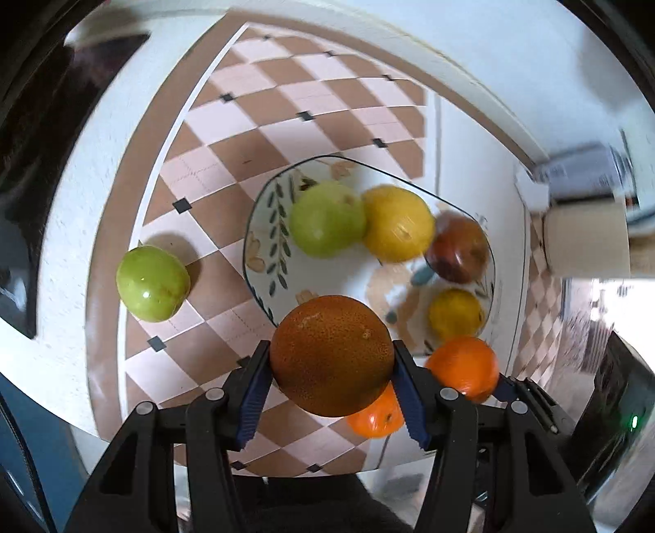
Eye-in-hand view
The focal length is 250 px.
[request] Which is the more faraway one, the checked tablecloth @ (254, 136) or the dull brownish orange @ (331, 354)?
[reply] the checked tablecloth
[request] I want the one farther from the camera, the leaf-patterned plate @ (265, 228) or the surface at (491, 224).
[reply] the surface at (491, 224)
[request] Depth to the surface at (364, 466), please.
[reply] around 240 millimeters
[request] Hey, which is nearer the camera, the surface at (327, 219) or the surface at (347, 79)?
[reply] the surface at (327, 219)
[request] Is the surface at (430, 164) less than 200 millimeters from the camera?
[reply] no
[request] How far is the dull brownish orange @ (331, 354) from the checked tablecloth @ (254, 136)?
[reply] around 206 millimeters
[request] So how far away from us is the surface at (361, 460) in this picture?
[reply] around 239 millimeters
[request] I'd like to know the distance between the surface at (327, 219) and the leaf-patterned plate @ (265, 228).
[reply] around 56 millimeters
